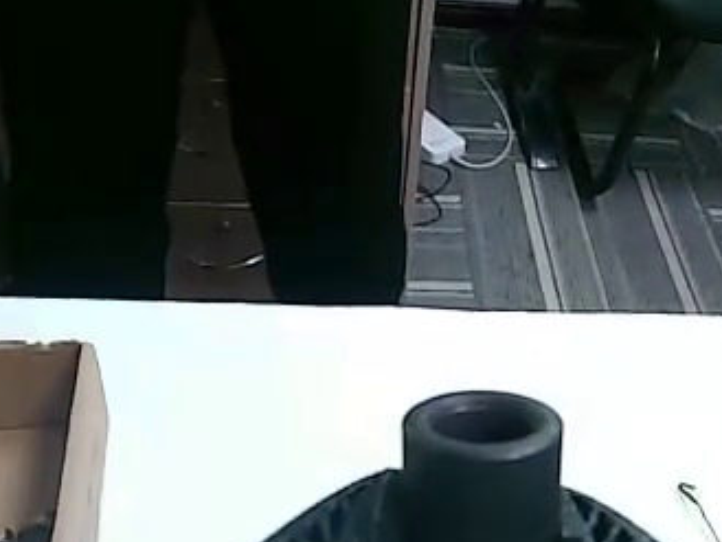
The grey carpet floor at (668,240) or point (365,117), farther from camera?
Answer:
the grey carpet floor at (668,240)
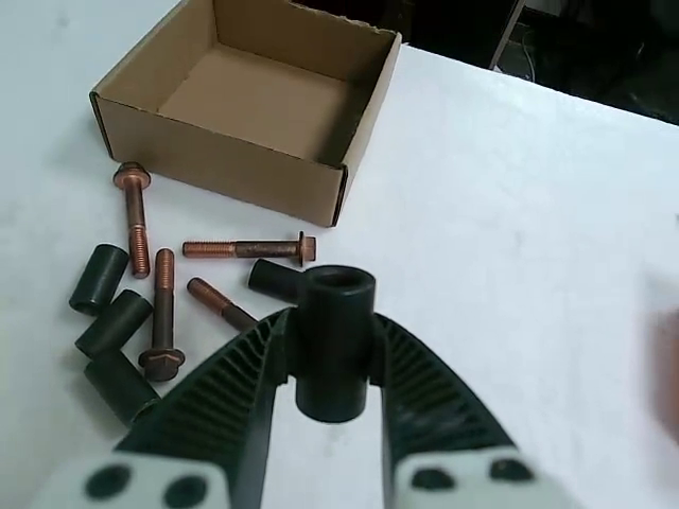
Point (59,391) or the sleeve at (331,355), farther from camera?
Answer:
point (59,391)
